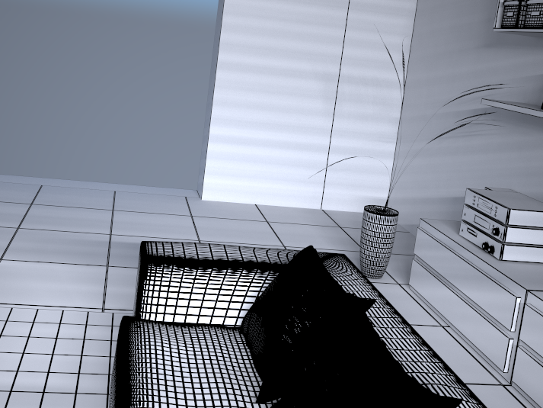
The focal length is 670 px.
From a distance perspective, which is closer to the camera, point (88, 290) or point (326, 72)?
point (88, 290)

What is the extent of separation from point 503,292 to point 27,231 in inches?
114

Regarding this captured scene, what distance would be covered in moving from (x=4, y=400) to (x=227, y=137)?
3.46m

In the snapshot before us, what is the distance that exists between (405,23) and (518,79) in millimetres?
1735

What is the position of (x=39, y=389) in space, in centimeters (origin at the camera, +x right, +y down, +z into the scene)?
(-89, 70, 262)

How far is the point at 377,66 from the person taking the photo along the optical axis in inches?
227

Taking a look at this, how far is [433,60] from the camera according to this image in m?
5.36

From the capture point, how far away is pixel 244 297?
106 inches

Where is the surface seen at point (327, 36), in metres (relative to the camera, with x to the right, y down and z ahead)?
(0.48, -1.41, 5.62)

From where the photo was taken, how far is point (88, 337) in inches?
121

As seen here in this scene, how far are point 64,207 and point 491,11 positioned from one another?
3.37 m

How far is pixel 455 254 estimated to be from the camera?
12.3 ft

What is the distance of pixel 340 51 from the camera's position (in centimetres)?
568

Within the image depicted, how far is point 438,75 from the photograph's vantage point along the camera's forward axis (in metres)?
5.27

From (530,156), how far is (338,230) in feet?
5.70

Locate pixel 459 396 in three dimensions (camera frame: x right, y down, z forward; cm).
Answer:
(49, 50, 187)

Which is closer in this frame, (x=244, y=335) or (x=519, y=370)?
(x=244, y=335)

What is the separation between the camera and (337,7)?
219 inches

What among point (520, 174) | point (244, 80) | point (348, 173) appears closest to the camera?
point (520, 174)

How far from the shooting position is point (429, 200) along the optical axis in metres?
5.33

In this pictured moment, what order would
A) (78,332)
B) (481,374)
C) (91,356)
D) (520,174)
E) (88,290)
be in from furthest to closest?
1. (520,174)
2. (88,290)
3. (481,374)
4. (78,332)
5. (91,356)

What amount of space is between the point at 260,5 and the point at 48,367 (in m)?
3.61

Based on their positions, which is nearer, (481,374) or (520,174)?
(481,374)
